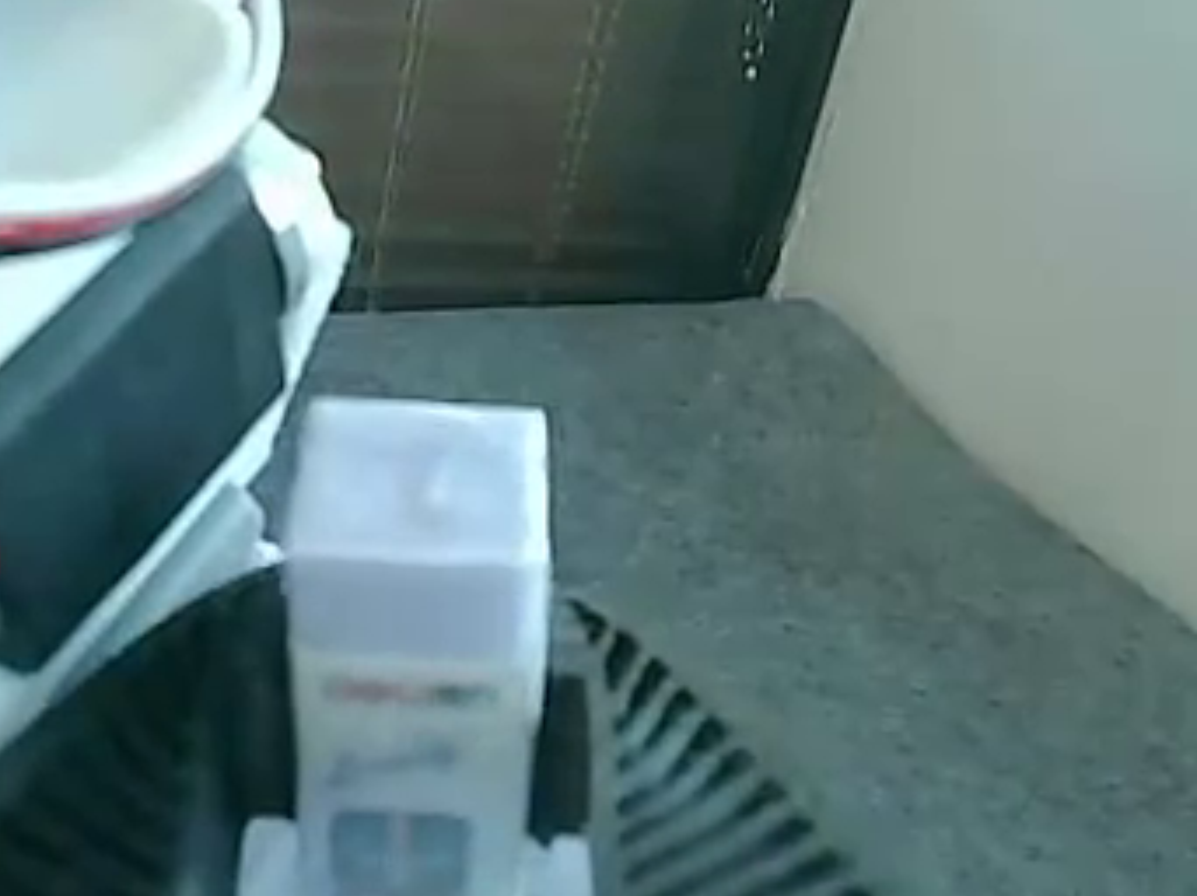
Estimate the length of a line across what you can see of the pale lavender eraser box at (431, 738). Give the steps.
Physical size ≈ 1.7 cm
Edge pixels: (295, 738), (537, 738)
Size in pixels = 537 - 295 = 242 px
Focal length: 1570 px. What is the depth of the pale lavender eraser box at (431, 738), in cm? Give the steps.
Distance from the camera = focal length · physical size / size in pixels = 1570 · 1.7 / 242 = 11.0 cm
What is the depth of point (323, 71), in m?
0.635
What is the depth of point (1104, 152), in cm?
57.9
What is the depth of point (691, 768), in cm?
10.4
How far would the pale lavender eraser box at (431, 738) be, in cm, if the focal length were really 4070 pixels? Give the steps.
Distance from the camera = focal length · physical size / size in pixels = 4070 · 1.7 / 242 = 28.6 cm
